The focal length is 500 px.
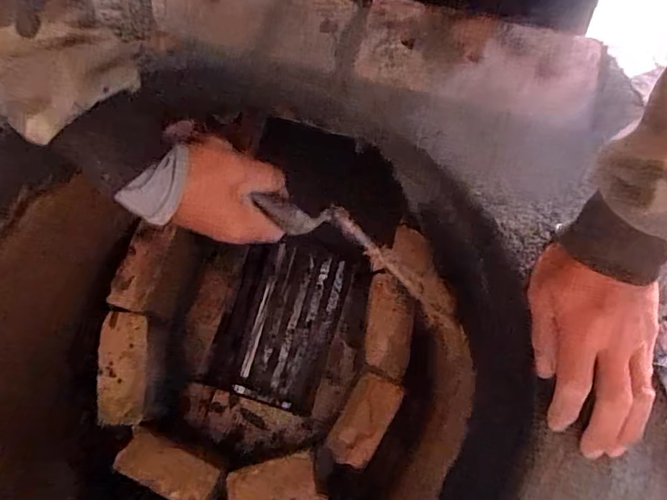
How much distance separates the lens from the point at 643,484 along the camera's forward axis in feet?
1.226

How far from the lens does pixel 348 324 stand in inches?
28.92

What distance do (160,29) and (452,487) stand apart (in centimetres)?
51.9

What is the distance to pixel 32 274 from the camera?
0.577 metres

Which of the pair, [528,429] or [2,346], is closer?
[528,429]

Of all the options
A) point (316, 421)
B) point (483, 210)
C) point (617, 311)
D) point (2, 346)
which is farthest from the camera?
point (316, 421)

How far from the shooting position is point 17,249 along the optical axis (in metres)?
0.542

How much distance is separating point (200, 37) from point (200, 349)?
1.433 ft

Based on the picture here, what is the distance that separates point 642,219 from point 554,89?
208 millimetres

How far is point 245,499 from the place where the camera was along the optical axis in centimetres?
56.1

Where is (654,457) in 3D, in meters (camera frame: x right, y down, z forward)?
(0.244, 0.158, 0.379)

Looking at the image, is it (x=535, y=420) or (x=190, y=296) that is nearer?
(x=535, y=420)

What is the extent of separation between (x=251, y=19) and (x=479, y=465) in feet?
1.574

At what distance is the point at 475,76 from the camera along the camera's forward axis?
490 millimetres

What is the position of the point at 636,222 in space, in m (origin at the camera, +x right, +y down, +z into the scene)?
(0.203, -0.019, 0.333)

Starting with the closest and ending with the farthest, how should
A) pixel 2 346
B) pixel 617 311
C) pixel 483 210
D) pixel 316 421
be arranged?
pixel 617 311 < pixel 483 210 < pixel 2 346 < pixel 316 421

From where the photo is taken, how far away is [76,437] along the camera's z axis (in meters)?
0.653

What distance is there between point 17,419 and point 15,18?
0.454 m

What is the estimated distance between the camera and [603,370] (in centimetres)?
35.9

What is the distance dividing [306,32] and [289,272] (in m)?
0.388

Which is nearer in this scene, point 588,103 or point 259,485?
point 588,103

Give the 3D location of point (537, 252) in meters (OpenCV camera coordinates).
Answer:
(0.175, 0.002, 0.427)

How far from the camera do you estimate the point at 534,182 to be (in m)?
0.456
